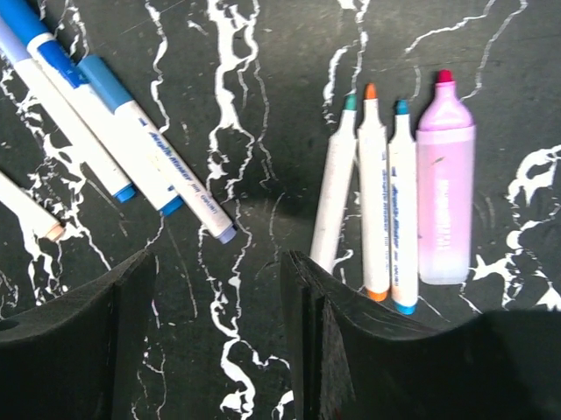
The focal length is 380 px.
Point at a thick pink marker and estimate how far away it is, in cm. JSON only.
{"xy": [445, 136], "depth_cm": 16.7}
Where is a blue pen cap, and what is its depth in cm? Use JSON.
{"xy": [19, 17], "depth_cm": 18.9}
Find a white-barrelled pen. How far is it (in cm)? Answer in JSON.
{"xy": [34, 216], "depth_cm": 23.7}
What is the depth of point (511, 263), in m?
0.19
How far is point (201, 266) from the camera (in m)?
0.23
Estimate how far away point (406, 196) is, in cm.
18.4
